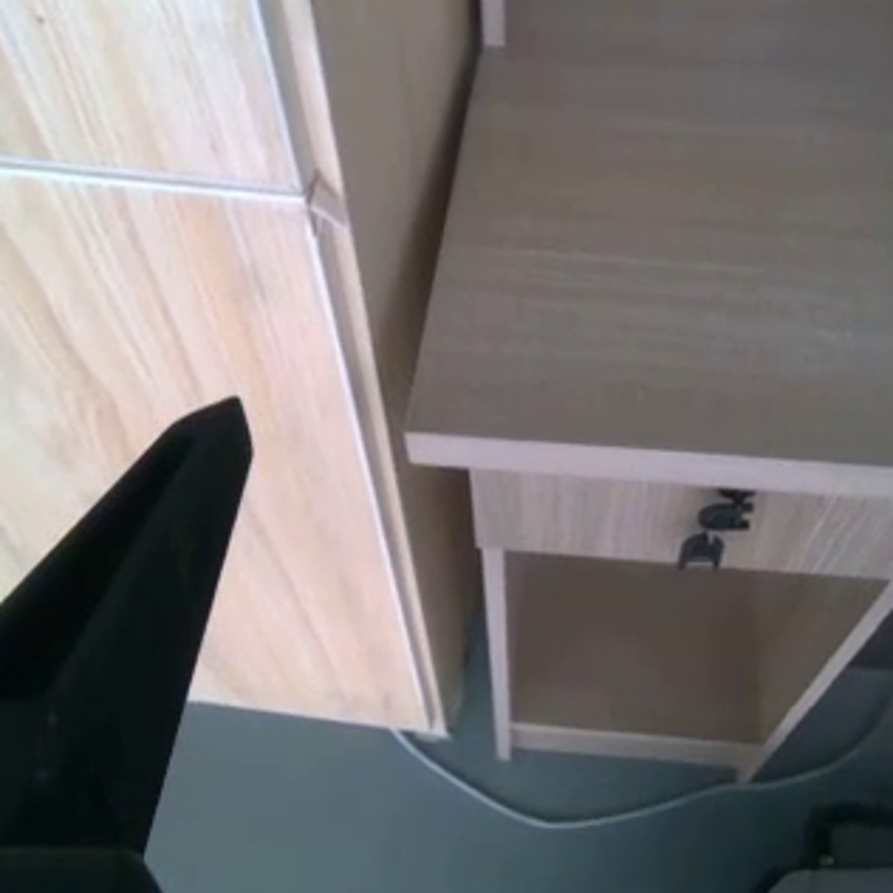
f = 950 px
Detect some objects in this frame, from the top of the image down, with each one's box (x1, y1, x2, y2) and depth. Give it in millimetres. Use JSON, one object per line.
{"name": "black plastic object", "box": [698, 489, 755, 531], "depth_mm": 498}
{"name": "black plastic object", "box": [678, 531, 726, 571], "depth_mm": 524}

